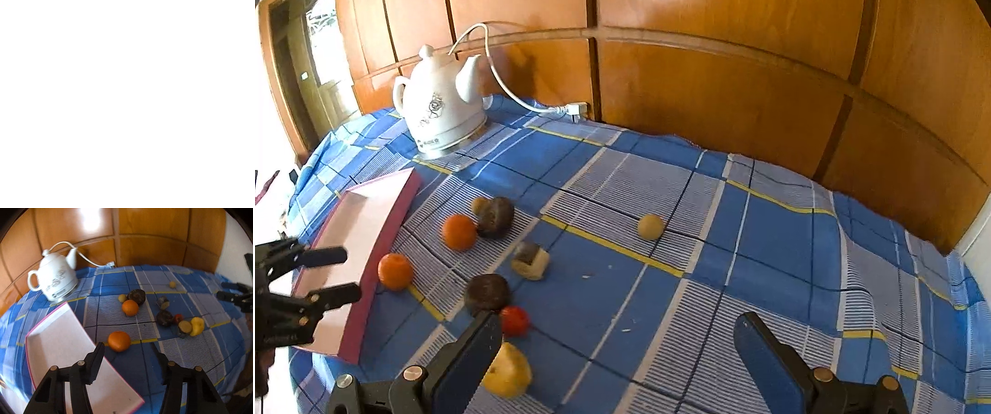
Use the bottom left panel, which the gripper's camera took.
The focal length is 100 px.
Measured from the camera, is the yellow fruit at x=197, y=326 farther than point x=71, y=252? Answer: Nope.
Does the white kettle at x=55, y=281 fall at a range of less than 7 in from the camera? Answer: Nope.
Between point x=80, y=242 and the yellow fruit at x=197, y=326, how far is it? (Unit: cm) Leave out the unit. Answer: 52.2
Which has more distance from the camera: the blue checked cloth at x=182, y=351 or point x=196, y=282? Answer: point x=196, y=282
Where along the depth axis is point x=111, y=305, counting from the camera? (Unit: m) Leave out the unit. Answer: 0.256
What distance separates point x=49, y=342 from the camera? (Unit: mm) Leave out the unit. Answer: 190
